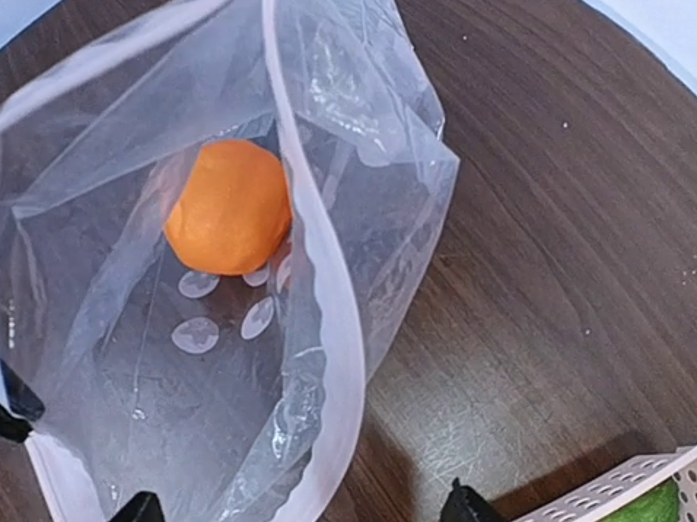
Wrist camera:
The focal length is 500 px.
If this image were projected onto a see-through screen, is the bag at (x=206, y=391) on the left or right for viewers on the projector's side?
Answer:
Left
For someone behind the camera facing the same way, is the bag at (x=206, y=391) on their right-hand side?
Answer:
No
